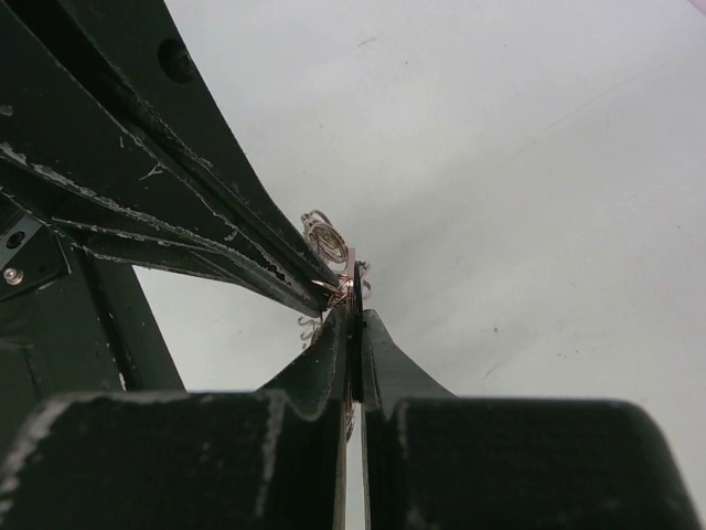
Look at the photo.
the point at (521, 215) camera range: 15.9 inches
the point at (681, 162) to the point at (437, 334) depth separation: 2.7 inches
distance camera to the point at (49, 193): 4.5 inches
